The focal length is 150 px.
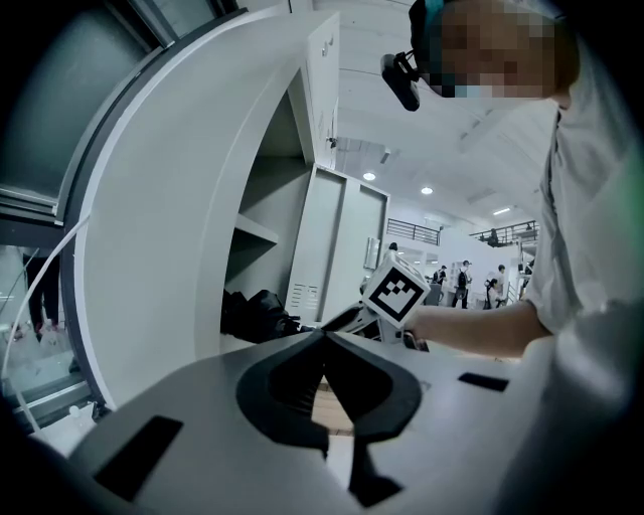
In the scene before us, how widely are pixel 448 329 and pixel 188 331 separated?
0.32 metres

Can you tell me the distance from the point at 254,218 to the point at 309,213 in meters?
0.15

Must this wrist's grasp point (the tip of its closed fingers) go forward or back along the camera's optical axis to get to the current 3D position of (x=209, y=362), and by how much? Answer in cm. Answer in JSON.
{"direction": "back", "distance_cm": 5.4}

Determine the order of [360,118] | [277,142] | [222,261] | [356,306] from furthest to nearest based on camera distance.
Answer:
[360,118]
[277,142]
[356,306]
[222,261]

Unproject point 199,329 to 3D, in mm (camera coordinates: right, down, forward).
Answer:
(-87, 51, 84)

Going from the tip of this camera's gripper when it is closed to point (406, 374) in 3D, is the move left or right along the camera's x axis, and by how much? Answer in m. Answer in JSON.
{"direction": "right", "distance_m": 0.026}

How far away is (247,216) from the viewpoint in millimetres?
385

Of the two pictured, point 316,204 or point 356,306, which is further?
point 316,204

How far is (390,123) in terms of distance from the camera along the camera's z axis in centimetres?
139.5

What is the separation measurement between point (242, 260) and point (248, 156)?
0.33 meters

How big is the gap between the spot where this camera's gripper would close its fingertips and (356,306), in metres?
0.17

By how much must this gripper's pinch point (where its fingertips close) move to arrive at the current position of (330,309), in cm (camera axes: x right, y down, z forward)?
(1.3, 8.5, 28.3)

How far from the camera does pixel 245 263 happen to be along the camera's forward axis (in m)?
0.38

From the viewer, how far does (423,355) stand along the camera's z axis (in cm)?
6.1

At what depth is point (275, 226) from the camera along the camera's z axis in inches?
14.92

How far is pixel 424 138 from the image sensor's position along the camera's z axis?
54.90 inches

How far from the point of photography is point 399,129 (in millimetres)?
1411

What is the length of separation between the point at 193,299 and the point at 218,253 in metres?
0.04

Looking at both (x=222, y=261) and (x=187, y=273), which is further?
(x=222, y=261)

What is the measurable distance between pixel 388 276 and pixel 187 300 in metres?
0.20

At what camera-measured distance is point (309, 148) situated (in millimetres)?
305

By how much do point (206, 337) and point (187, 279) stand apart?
4.8cm

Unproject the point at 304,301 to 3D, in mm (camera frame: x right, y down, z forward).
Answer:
(-47, 113, 380)

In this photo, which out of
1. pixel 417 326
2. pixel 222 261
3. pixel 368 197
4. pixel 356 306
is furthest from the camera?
pixel 368 197

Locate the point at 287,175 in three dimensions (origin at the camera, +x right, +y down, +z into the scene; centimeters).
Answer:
(-9.7, -22.6, 38.3)

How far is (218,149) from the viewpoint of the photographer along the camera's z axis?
8.3 centimetres

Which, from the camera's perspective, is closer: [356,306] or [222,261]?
[222,261]
